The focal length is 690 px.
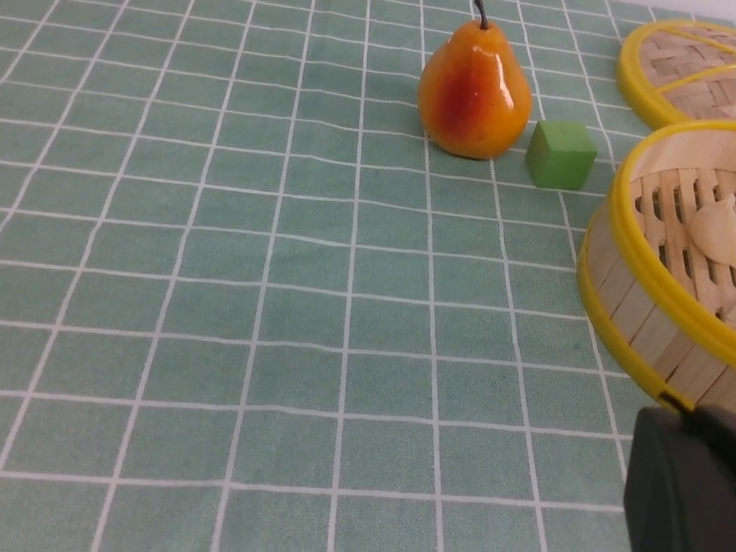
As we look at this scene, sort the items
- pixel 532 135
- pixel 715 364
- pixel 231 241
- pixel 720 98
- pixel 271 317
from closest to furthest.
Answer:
pixel 715 364, pixel 271 317, pixel 231 241, pixel 532 135, pixel 720 98

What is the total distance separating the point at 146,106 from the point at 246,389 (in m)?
0.241

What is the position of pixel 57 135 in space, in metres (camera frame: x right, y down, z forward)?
(-0.195, -0.089, 0.454)

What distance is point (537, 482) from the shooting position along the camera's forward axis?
1.076 feet

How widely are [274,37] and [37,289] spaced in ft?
0.969

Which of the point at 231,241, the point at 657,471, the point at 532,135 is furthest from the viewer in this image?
the point at 532,135

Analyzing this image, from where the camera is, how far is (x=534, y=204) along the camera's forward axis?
1.540 feet

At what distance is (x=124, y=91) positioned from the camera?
0.494 meters

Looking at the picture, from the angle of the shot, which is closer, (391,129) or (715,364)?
(715,364)

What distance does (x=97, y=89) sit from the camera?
491 mm

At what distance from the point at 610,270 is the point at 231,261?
214 mm

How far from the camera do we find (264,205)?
43.3 centimetres

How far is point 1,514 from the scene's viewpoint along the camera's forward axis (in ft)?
0.955

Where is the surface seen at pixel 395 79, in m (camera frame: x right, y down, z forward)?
(0.022, -0.156, 0.552)

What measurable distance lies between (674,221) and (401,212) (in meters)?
0.175

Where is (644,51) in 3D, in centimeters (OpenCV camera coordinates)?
(24.3, -19.8, 60.0)

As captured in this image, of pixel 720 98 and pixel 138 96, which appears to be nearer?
pixel 138 96

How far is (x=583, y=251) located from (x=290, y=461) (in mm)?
223

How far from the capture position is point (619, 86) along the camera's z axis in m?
0.586

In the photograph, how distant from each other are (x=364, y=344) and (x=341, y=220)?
0.096m

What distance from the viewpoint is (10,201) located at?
41.0 centimetres

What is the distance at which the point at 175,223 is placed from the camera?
41.4 cm

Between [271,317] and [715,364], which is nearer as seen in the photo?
[715,364]
